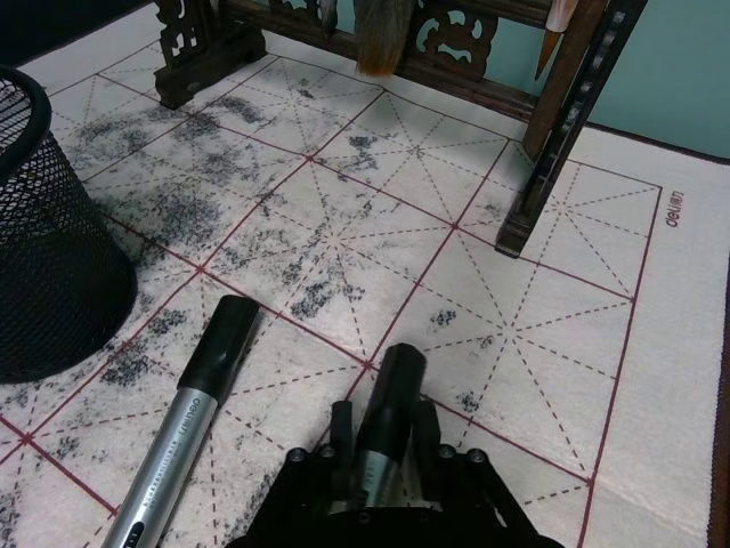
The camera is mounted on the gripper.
Q1. I need to know which of the point at (281,316) and the point at (372,79) is farther from the camera. Answer in a sentence.
A1. I think the point at (372,79).

Q2. Distance, the point at (534,378) to the point at (313,234)? Give it in inches. Roughly is fine. Answer in a sentence.
A2. That's roughly 5 inches.

Q3. Estimate the real-world distance between the point at (372,79) and the point at (476,17). Give it in inches. Roughly is fine. Tell me briefly.
A3. roughly 5 inches

Q4. So how far away from us is the point at (534,378) in this picture? Give it in inches. Roughly is fine. Answer in a sentence.
A4. I'd say 8 inches.

Q5. Estimate the distance from the camera to the point at (407,46). Give it in inches. Roughly is fine. Answer in a sentence.
A5. It's 9 inches away.

Q6. Say whether the point at (476,17) is located less than 6.4 inches from the camera that shot this. True or false?
A6. false

